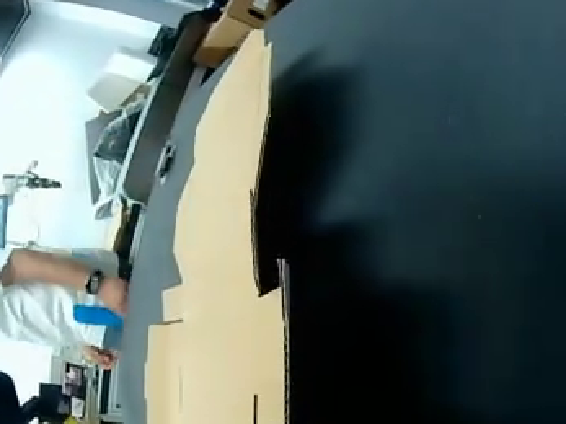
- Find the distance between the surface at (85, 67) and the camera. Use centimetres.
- Maybe 281.0 cm.
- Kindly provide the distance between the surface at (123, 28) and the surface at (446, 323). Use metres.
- Looks like 3.847 m.
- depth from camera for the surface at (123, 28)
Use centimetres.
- I'd estimate 292.7 cm.
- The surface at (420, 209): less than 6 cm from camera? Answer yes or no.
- No.
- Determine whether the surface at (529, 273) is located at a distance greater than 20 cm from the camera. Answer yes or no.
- No.
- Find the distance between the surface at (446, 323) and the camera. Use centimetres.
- 11.2 cm, roughly.
